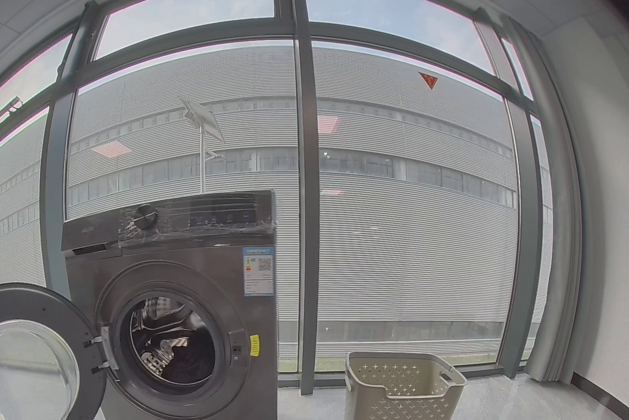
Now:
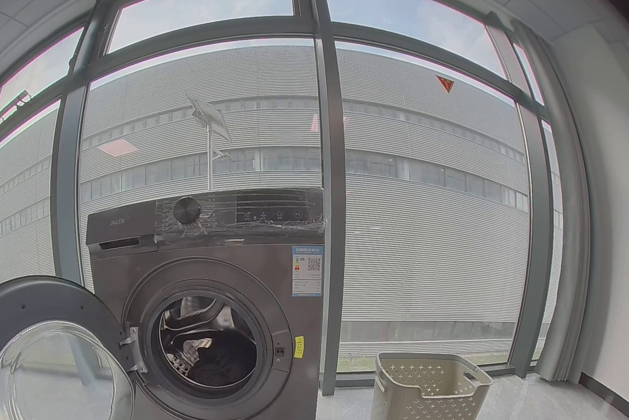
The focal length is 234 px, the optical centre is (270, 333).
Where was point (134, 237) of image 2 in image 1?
[102, 243]
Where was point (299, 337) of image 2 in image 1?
[254, 336]
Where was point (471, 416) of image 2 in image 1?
[444, 417]
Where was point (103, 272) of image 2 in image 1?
[76, 275]
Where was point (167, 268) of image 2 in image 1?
[131, 271]
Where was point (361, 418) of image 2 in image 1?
[337, 417]
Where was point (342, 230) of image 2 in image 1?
[316, 230]
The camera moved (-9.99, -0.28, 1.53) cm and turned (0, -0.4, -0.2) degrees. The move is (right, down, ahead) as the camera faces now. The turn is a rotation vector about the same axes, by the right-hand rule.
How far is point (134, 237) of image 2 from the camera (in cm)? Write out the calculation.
Match in image 1: (102, 243)
Lens distortion: too large to triangulate
Estimated depth ≈ 46.0 cm
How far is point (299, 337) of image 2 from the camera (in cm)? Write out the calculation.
Match in image 1: (254, 336)
Lens distortion: small
Corrected for the turn = (254, 336) rotated by (0, 0.4, 0.2) degrees = (256, 336)
Disparity in x = 256 - 299 = -43 px
Pixels from centre = 256 - 270 = -14 px
Depth = (focal length × move right - pixels from centre × move ahead) / disparity = (234 × (-9.99) - (-14) × 1.53) / (-43) = (-2337.66 - (-21.42)) / (-43) = -2316.24 / (-43) = 53.9 cm
